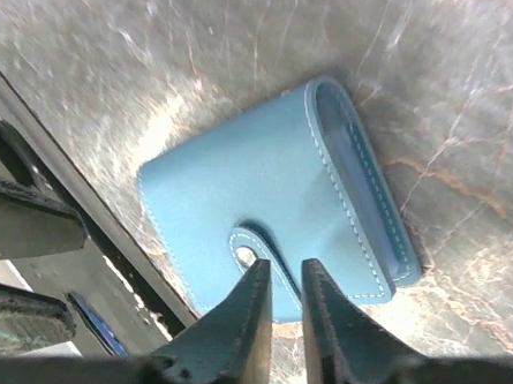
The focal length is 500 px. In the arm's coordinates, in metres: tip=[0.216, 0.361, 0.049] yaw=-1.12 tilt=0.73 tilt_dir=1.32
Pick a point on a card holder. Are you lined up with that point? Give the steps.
Card holder: pixel (268, 189)
Going straight down, the gripper lands at: (324, 240)
Gap right in the image ≈ -0.023 m
Gap up in the image ≈ 0.013 m
Image right, in the arm's axes = (cos(yaw), sin(yaw)) = (cos(-1.12), sin(-1.12)) = (0.436, -0.900)
Image up, in the arm's axes = (-sin(yaw), cos(yaw)) = (0.900, 0.436)
Move = gap right * image right + gap up * image up = -0.023 * (0.436, -0.900) + 0.013 * (0.900, 0.436) = (0.002, 0.026) m
Target = tip + move = (0.216, 0.361) + (0.002, 0.026) = (0.218, 0.387) m
Distance to move = sqrt(0.002^2 + 0.026^2) = 0.026 m
Lined up (within 0.02 m)? 0.026 >= 0.02, so no
